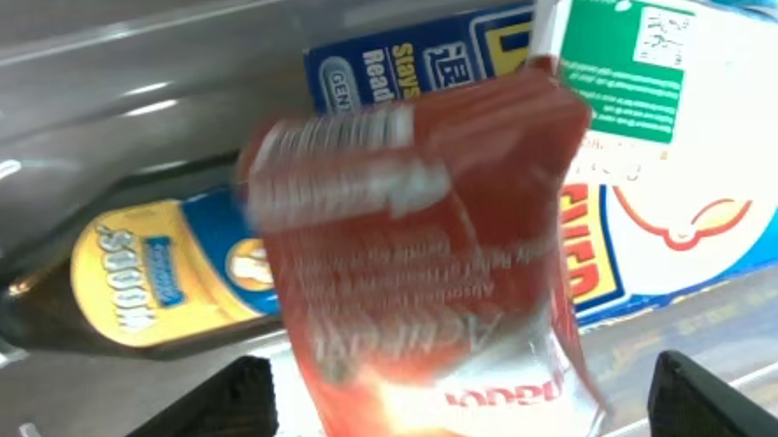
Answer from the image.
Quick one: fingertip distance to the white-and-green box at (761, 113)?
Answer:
11.8 cm
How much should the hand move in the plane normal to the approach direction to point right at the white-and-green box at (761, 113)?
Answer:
8.6 cm to the right / 2.1 cm up
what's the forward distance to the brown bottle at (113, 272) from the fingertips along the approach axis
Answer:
4.4 cm
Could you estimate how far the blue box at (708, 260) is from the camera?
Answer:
16.2 cm
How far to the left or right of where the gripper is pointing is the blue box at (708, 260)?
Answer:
7.4 cm to the right
